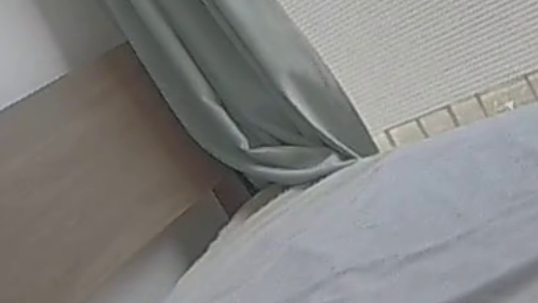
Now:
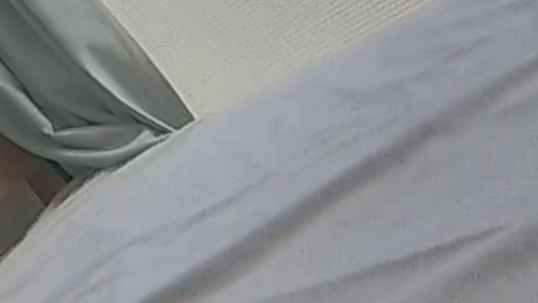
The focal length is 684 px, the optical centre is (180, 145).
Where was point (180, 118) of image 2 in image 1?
[365, 146]
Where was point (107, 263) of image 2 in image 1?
[325, 286]
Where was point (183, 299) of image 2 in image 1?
out of view
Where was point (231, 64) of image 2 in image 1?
[417, 99]
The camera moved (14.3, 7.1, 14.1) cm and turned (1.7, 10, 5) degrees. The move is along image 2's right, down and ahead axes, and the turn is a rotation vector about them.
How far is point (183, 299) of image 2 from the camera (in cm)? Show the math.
Same point in image 1: out of view, so can't triangulate
Depth by eye: about 58.1 cm
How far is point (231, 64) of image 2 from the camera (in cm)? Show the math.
Same point in image 1: (417, 99)
Lens distortion: too large to triangulate
Depth by eye: about 135.1 cm
